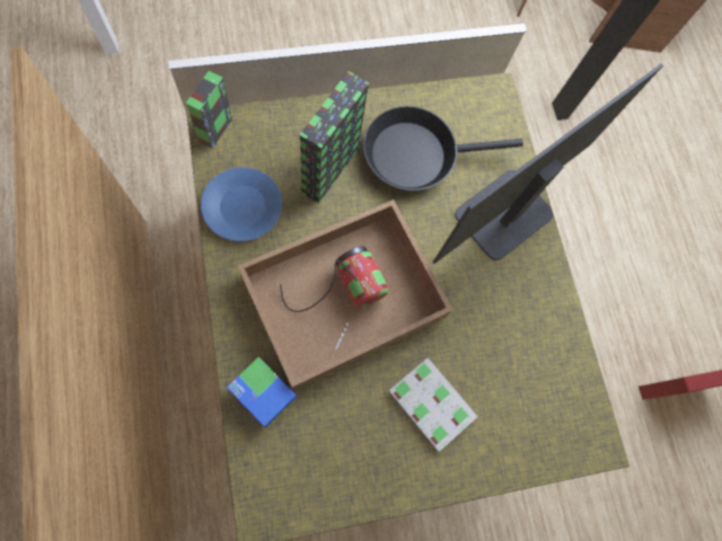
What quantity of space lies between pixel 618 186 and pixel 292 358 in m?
1.65

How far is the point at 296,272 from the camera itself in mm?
1411

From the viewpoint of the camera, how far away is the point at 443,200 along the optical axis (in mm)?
1503

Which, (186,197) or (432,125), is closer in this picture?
(432,125)

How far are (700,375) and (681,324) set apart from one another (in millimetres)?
395

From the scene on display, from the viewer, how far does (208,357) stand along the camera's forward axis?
202.5 cm

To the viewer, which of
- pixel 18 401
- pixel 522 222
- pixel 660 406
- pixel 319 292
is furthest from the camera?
pixel 660 406

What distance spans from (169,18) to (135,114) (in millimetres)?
463

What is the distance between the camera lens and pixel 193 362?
2.02 metres

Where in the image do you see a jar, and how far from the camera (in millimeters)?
(364, 275), 1329 millimeters

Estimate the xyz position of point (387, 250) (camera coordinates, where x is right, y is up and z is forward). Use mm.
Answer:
(65, 49, 1447)

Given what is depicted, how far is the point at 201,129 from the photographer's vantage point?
55.59 inches

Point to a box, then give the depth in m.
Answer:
(332, 136), 1.228 m

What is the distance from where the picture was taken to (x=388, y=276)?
56.18 inches

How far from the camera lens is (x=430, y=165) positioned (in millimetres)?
1525

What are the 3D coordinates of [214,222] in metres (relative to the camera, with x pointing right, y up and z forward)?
(-0.353, 0.116, 1.419)

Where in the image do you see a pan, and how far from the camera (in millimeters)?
(416,148), 1537 millimeters

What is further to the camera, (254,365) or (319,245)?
(319,245)

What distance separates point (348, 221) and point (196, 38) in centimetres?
146.1

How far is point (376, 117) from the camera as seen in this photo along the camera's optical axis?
59.31 inches
